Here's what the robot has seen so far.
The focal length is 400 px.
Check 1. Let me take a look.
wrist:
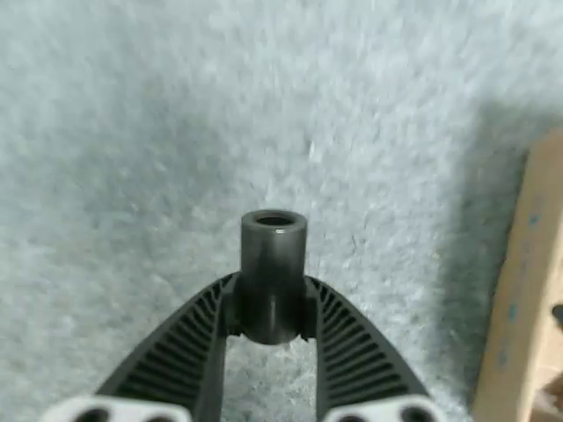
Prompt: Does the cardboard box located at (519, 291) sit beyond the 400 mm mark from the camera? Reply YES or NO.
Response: NO

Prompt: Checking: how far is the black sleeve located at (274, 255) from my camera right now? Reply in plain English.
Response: I'd estimate 101 mm.

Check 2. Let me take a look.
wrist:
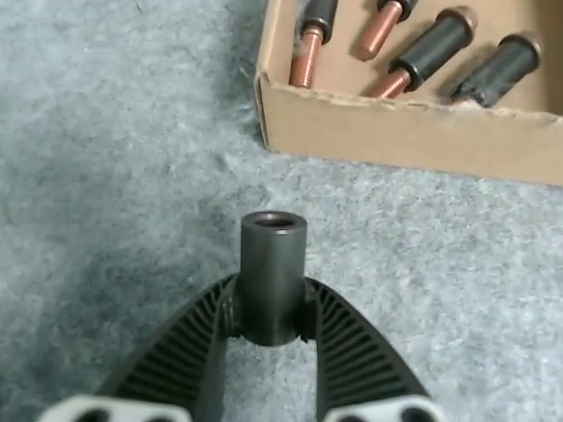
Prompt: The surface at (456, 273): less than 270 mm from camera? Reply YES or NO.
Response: YES

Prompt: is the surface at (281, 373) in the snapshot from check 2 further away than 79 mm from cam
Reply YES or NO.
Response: YES

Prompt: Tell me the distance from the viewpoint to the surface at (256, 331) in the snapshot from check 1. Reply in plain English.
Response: Roughly 108 mm.

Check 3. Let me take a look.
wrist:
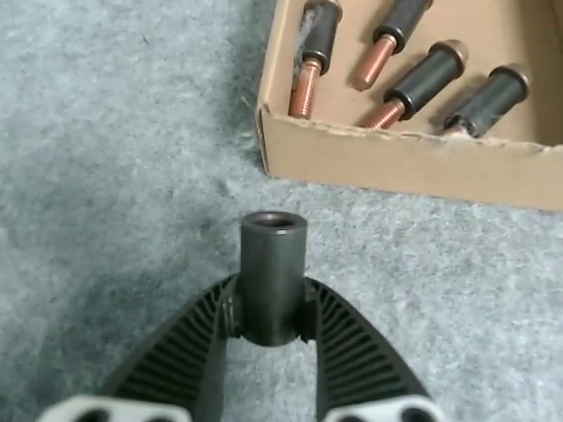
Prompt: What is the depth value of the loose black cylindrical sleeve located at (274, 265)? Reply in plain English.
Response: I'd estimate 108 mm.

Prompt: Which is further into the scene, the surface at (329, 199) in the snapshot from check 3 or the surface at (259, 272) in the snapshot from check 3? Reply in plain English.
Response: Looks like the surface at (329, 199) in the snapshot from check 3.

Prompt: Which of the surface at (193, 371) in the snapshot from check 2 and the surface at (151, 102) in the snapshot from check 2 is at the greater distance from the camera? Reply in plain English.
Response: The farther one is the surface at (151, 102) in the snapshot from check 2.

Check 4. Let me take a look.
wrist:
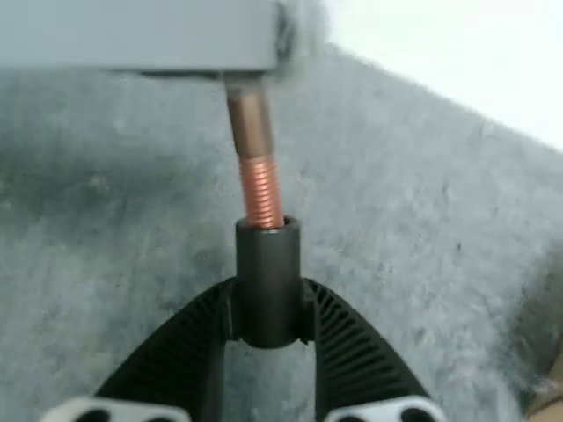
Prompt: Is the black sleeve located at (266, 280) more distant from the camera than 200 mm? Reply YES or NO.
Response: NO

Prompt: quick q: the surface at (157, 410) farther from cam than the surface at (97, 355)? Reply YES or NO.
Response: NO

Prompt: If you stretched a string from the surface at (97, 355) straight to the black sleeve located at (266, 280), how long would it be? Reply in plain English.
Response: Around 125 mm.

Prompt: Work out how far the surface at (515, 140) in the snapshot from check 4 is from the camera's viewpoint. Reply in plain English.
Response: It's 395 mm away.

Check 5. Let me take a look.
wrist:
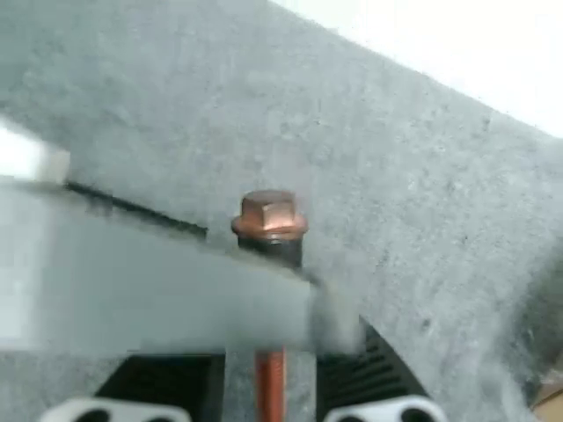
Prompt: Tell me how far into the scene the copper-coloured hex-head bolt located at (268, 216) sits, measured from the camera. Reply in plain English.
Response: It's about 92 mm away.

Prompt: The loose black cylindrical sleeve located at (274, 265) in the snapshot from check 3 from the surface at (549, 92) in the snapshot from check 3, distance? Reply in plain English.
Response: Around 179 mm, point to point.

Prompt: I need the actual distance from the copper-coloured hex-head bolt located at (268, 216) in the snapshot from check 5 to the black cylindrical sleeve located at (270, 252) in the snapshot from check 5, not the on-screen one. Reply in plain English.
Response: The distance is about 9 mm.

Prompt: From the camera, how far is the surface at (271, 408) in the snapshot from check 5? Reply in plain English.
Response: 108 mm from the camera.

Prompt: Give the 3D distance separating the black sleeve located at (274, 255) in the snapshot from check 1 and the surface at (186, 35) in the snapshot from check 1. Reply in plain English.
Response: approx 204 mm

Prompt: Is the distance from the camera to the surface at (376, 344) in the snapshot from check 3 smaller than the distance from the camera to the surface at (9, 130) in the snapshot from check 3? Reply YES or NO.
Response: YES

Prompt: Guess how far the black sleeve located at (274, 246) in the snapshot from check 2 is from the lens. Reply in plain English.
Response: Maybe 104 mm.

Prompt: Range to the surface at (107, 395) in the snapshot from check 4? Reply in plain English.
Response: Maybe 76 mm.

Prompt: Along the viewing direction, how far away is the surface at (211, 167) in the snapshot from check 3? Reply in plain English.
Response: Close to 184 mm.

